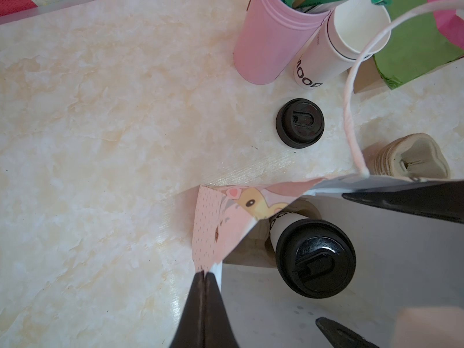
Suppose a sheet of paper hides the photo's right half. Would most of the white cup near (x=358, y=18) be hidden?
Yes
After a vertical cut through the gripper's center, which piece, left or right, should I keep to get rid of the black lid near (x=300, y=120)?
Left
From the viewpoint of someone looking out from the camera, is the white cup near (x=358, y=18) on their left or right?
Right
